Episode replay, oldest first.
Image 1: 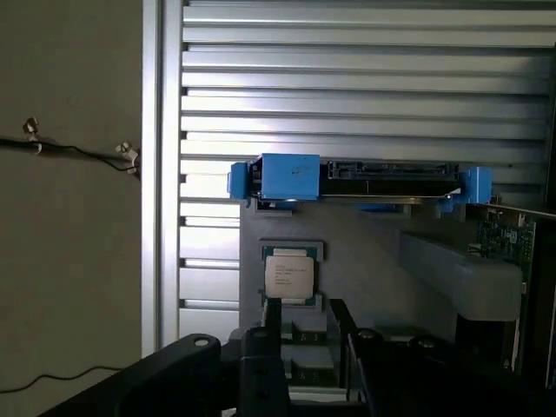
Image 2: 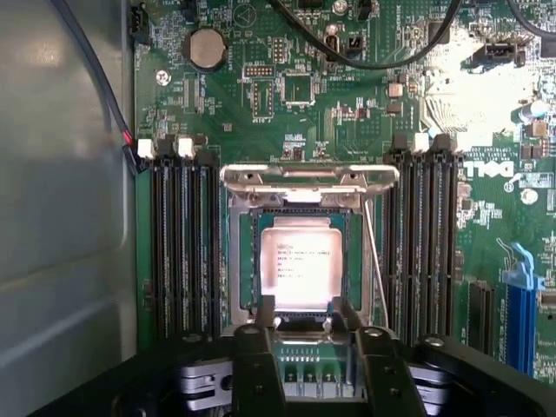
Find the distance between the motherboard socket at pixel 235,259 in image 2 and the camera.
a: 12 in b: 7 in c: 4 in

b

